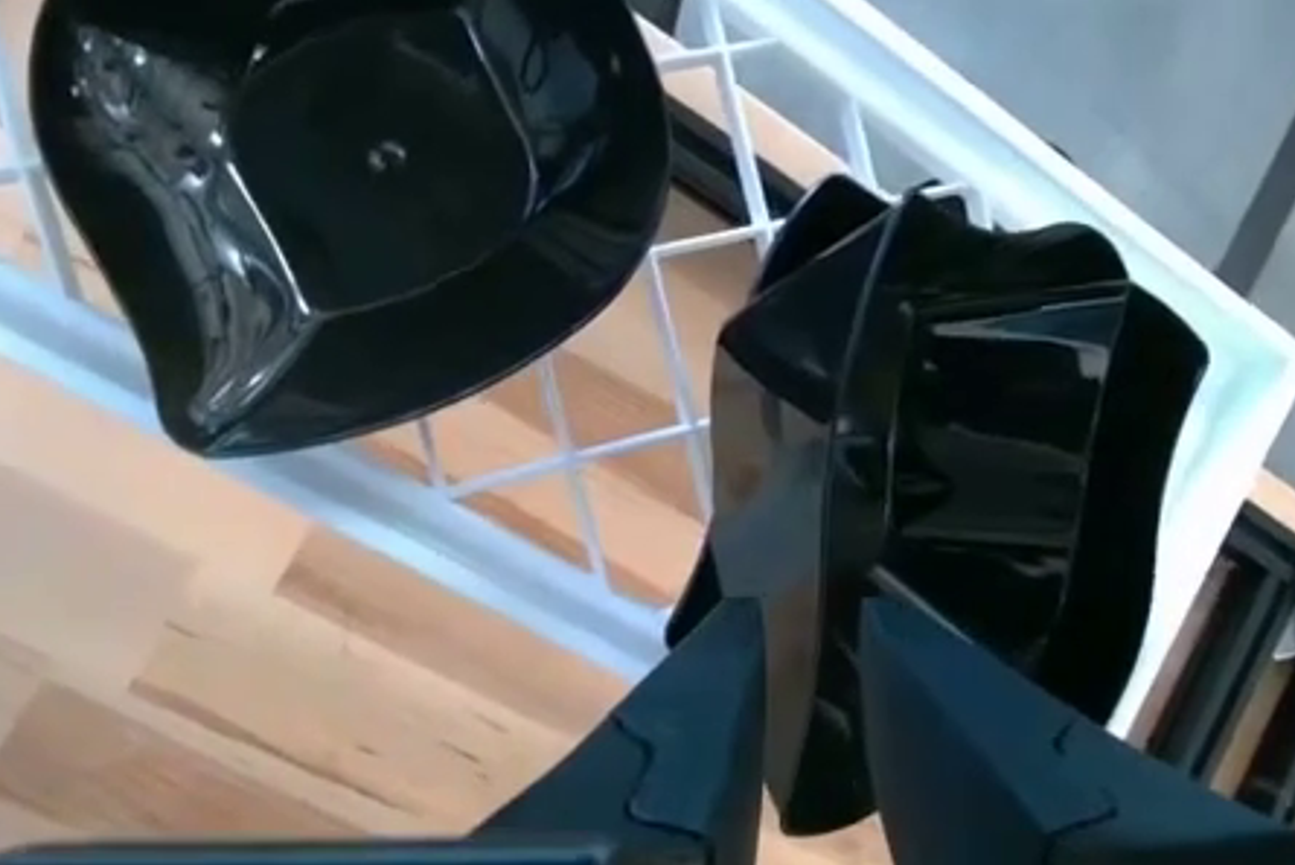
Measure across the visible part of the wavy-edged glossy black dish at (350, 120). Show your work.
Physical size ≈ 8.9 cm
Edge pixels: (65, 200), (662, 200)
Size in pixels = 662 − 65 = 597 px
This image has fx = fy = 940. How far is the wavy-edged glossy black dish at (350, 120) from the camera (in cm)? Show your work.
Distance = focal length × physical size / size in pixels = 940 × 8.9 / 597 = 14.0 cm
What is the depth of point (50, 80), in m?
0.13
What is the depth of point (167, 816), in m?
0.30
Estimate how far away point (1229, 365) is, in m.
0.22
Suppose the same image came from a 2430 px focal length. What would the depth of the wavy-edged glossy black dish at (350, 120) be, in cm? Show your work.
Distance = focal length × physical size / size in pixels = 2430 × 8.9 / 597 = 36.2 cm
